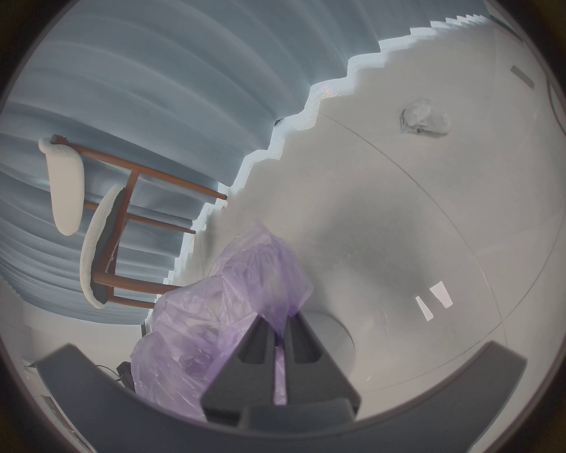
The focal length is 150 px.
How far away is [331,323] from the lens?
26.6 cm

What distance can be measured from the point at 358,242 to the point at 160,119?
2.167 feet

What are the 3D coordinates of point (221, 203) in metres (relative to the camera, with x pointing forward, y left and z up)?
(0.684, 0.290, 0.109)

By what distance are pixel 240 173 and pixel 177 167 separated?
0.271m

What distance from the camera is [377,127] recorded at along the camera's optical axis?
11.82 inches

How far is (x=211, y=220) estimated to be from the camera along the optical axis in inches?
28.35

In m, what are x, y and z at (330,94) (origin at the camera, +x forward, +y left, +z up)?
(0.417, -0.170, 0.468)

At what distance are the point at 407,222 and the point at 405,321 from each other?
0.180 meters

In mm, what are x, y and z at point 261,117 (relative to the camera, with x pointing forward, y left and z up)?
(459, 76, 380)

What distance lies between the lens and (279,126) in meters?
0.547

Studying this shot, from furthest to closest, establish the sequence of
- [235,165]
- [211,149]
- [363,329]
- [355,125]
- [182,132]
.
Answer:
[235,165], [211,149], [182,132], [355,125], [363,329]

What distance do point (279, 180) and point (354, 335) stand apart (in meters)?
0.451

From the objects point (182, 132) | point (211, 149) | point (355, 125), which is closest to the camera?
point (355, 125)

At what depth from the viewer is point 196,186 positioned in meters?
0.556

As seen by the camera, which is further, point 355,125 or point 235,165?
point 235,165

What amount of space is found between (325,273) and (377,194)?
7.82 inches

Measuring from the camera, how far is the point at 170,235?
78.4 cm

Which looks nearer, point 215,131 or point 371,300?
point 371,300

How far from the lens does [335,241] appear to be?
0.318m

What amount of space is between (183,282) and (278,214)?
79.5cm

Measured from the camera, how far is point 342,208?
32.3cm

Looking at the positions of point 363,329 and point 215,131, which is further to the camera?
point 215,131

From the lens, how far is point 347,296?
0.272m
